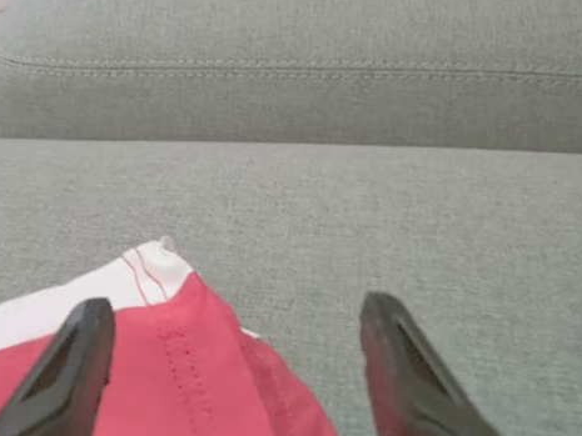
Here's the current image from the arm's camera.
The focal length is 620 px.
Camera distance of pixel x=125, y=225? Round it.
22 cm.
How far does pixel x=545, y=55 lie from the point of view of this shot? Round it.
38 cm.
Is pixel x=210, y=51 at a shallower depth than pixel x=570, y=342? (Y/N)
N.
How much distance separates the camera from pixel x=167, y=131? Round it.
42 cm.
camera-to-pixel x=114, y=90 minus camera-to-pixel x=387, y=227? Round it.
19 cm.
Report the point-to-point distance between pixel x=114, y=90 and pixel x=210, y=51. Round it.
7 cm.
